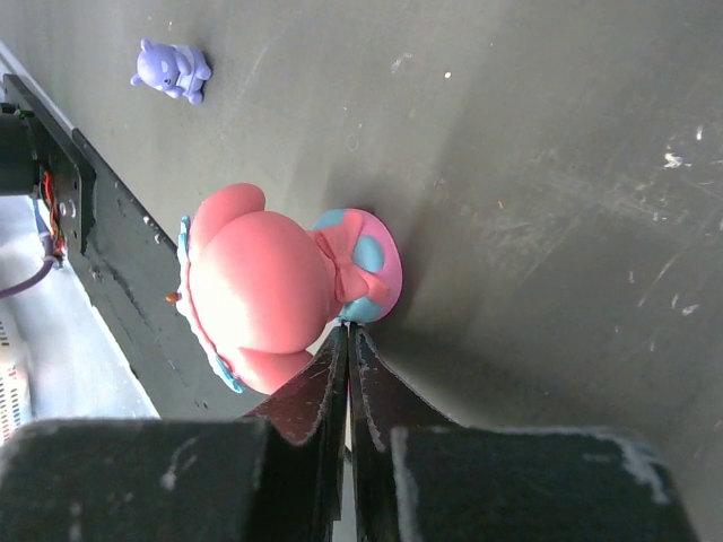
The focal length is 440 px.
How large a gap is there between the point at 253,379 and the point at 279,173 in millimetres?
84

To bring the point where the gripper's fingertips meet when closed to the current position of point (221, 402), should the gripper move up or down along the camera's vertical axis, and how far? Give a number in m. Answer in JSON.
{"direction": "down", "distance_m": 0.045}

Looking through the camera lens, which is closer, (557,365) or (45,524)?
(45,524)

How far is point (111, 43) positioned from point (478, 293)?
0.256 m

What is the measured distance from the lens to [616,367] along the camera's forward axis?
97 mm

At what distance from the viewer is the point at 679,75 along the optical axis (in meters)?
0.080

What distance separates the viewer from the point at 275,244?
107 millimetres

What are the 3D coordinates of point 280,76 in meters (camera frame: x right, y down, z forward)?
(-0.029, -0.070, 0.156)

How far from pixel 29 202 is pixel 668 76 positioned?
1.976 ft

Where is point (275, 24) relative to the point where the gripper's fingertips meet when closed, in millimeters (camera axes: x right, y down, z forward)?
(-26, -107, 3)

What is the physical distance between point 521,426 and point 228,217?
94mm

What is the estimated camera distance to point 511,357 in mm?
114

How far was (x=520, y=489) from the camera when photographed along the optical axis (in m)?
0.030

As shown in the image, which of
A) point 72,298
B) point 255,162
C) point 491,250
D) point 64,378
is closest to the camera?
point 491,250

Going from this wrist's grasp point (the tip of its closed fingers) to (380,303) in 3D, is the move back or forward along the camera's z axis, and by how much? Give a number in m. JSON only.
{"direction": "back", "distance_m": 0.019}

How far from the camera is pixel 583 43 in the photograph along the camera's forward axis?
0.090m

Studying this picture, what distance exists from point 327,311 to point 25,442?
8.5 centimetres

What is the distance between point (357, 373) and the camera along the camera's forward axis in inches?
3.98

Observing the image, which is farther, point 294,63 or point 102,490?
point 294,63

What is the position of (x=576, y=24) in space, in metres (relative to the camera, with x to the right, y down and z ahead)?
(0.044, -0.052, 0.090)

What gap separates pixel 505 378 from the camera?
11.6cm

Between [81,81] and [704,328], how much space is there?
1.164 feet

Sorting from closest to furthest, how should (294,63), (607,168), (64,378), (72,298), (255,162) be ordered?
(607,168)
(294,63)
(255,162)
(72,298)
(64,378)

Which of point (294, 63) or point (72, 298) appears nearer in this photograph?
point (294, 63)

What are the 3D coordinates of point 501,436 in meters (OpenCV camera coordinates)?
(0.010, 0.012, 0.033)

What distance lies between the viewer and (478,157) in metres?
0.110

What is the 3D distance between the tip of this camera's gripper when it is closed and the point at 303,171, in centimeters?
6.0
